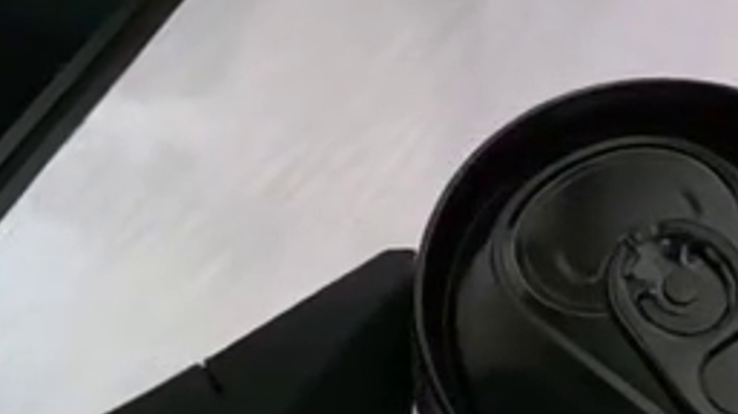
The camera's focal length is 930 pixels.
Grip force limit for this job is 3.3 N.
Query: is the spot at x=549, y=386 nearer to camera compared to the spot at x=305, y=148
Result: yes
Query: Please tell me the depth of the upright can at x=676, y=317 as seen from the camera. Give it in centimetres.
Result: 9.2
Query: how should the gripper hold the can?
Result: Gently around the sides, without crushing it.
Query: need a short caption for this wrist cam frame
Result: Close-up of the top of a dark drink can against a pale background.
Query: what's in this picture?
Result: A dark can with a pull tab fills the right side, with a black angular part beside it, a pale grey-white background and a dark edge in the top left corner.
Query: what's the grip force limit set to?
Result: The grip force limit is 3.3 N.
